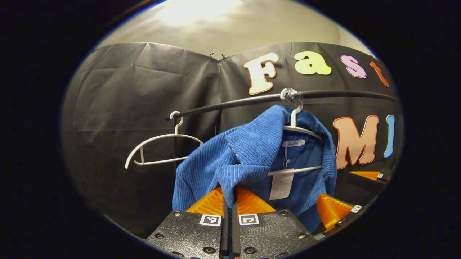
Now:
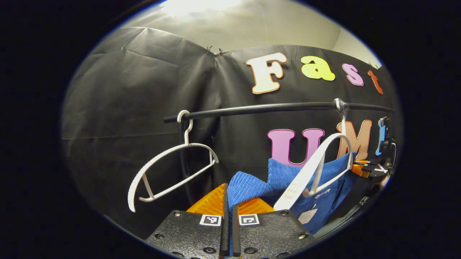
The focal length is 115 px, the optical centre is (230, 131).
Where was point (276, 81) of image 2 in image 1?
[270, 80]
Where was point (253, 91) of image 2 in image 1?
[250, 92]
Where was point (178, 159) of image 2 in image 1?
[179, 149]
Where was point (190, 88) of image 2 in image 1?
[193, 93]
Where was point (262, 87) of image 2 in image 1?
[257, 88]
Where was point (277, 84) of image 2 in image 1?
[270, 83]
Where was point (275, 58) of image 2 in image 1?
[268, 58]
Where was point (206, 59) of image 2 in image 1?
[209, 65]
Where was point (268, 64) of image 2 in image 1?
[262, 65]
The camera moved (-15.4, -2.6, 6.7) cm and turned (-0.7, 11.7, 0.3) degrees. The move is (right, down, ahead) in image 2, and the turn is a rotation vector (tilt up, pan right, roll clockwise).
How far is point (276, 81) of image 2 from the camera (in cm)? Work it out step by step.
Match in image 1: (270, 80)
Lens distortion: too large to triangulate
Estimated depth ≈ 55.8 cm
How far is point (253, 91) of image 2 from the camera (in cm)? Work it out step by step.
Match in image 1: (250, 92)
Lens distortion: too large to triangulate
Estimated depth ≈ 61.8 cm
